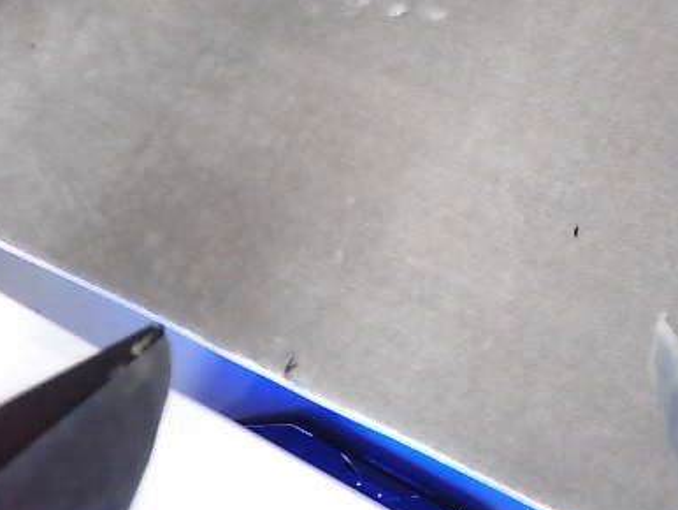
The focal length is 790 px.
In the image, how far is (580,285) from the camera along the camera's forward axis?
38.6 centimetres

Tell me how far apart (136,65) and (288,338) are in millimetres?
205

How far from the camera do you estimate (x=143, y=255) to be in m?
0.46

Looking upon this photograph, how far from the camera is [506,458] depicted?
1.222 feet

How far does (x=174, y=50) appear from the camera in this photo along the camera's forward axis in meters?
0.50

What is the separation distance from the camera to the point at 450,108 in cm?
43.5

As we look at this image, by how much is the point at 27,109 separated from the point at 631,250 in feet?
1.21

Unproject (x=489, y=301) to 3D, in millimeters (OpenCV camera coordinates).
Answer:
(76, 24, 396)

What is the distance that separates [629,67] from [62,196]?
33.3 cm

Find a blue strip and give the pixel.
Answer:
[360, 433]

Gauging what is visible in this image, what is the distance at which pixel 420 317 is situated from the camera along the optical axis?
0.40 meters

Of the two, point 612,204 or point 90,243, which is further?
point 90,243

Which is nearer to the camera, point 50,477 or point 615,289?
point 50,477

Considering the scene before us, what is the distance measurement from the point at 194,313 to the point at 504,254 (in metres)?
0.17

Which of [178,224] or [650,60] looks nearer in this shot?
[650,60]

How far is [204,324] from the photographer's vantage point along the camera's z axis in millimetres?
434

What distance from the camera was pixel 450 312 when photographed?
401 mm

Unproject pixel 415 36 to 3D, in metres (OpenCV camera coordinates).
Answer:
(0.044, -0.129, 0.455)
